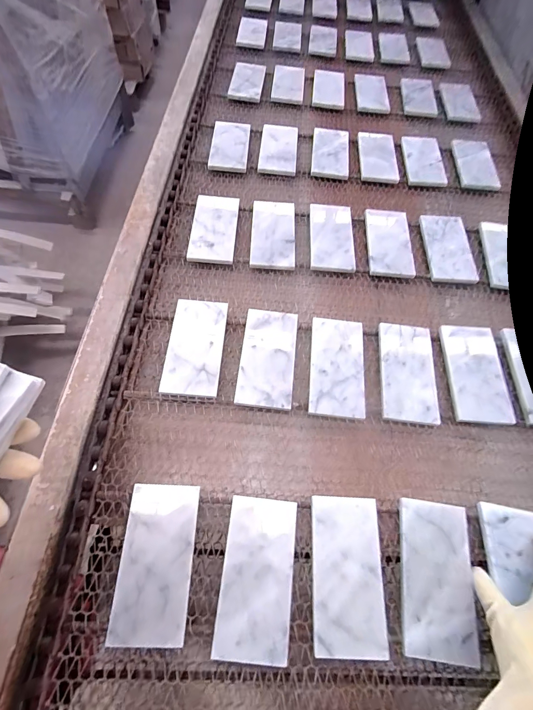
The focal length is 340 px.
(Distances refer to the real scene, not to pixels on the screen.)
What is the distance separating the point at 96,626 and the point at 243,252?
56.8cm

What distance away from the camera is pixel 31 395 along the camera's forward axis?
0.921ft

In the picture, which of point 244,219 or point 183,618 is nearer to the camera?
point 183,618

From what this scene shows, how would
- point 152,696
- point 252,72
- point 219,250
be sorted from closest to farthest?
1. point 152,696
2. point 219,250
3. point 252,72

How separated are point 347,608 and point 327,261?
50.6 centimetres

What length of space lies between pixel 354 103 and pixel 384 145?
207 mm

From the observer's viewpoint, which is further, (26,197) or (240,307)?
(26,197)

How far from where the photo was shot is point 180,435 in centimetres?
46.7

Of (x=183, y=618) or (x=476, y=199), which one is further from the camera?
(x=476, y=199)

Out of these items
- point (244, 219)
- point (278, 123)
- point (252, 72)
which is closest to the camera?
point (244, 219)

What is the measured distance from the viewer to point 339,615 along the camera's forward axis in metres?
0.37

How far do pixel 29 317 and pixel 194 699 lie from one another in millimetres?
1127

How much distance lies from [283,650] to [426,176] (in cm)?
88.2

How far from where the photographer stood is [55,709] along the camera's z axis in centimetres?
33.9

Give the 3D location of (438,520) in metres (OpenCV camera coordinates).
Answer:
(0.212, 0.205, 0.419)

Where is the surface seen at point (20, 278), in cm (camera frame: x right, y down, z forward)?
(-86.2, -27.0, 118.9)

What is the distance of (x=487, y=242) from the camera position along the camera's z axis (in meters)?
0.68

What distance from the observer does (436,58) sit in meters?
1.04

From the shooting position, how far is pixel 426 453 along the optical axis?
0.48m

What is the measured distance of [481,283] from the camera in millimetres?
625

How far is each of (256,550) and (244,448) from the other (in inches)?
4.74

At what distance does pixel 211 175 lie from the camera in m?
0.73

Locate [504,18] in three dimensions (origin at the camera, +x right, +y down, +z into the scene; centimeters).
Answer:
(80.1, -113.0, 114.0)
